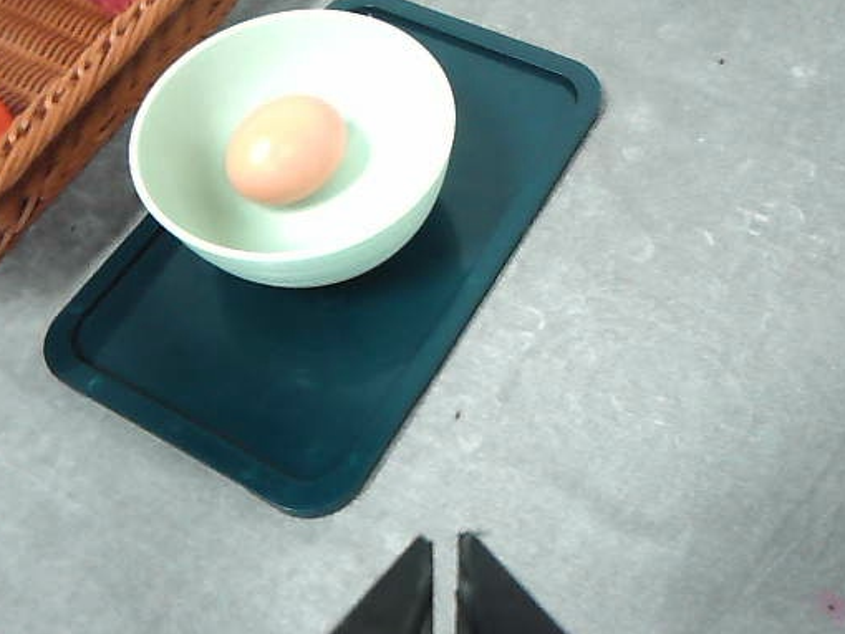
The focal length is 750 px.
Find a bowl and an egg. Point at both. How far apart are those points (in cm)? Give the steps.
Bowl: pixel (353, 60), depth ~ 33.8 cm
Egg: pixel (287, 146), depth ~ 32.7 cm
Difference in the image plane ~ 5.0 cm
Depth difference = 33.8 - 32.7 = 1.1 cm
Distance = sqrt(difference in the image plane**2 + depth difference**2) = sqrt(5.0**2 + 1.1**2) = 5.1 cm
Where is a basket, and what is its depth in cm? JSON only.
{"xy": [95, 55], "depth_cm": 32.6}
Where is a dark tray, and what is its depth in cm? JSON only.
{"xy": [287, 386], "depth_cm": 32.3}
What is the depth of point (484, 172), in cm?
36.7
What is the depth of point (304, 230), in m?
0.35
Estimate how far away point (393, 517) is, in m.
0.30
